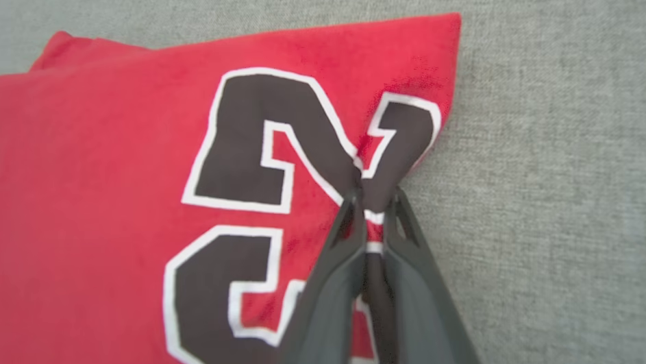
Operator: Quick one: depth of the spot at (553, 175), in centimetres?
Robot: 9.0cm.
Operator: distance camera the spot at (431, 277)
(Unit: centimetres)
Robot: 6.8cm.
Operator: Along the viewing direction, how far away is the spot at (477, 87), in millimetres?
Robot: 106mm.
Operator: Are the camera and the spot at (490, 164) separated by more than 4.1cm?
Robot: Yes.
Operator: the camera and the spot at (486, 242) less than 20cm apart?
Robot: Yes.
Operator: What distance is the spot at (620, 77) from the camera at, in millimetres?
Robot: 90mm.
